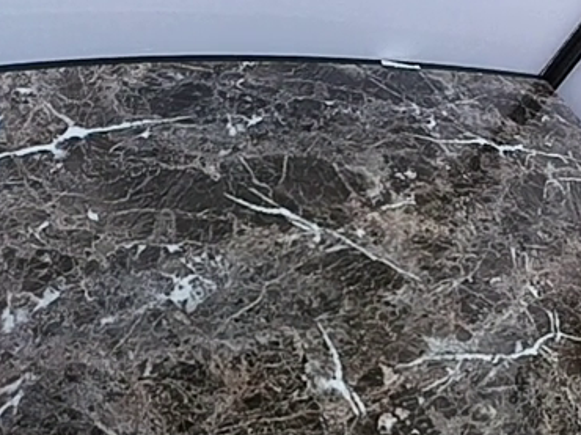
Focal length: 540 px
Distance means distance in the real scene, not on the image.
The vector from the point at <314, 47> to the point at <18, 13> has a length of 0.33 m.
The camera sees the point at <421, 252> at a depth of 0.45 m.
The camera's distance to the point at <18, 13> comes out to 0.41 m.
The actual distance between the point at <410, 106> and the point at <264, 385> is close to 0.39 m.
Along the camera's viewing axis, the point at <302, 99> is 0.53 m out.
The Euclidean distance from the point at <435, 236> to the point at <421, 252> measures 0.03 m.
